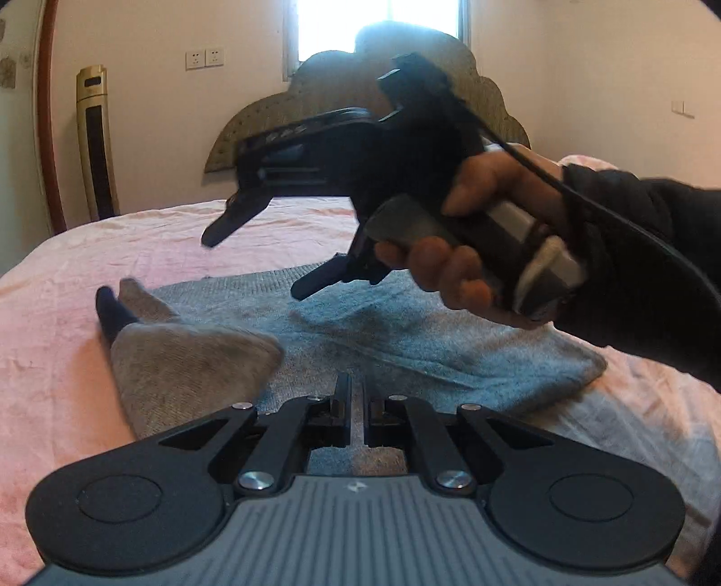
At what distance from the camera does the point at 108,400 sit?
19.1 centimetres

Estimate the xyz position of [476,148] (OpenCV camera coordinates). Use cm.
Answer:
(6.2, -7.8, 15.2)

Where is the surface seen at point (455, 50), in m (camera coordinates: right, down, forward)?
(0.571, -1.433, 1.476)

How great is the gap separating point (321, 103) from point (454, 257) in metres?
1.510

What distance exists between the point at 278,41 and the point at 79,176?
1.075 m

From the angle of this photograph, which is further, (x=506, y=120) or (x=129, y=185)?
(x=506, y=120)

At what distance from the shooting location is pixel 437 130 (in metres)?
0.155

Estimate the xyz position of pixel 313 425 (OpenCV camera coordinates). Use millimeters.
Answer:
(-12, 36, 93)

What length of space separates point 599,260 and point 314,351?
0.194m

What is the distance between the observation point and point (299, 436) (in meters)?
0.081

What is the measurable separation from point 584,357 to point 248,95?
1.529 metres

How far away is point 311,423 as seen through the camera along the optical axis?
9.4 cm

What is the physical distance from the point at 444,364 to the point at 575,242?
0.135m

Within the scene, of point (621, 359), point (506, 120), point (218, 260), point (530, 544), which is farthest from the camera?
point (506, 120)

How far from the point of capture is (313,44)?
4.155ft

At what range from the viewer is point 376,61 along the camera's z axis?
1.357 meters

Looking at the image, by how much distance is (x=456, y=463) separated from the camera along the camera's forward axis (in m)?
0.065

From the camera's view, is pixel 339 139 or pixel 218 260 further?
pixel 218 260

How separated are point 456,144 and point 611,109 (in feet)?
7.772

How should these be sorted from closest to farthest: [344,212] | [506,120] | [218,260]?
[218,260] → [344,212] → [506,120]

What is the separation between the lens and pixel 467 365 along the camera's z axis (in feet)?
0.784

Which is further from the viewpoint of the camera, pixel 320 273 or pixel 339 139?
pixel 320 273

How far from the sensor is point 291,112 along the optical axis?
132.8 cm
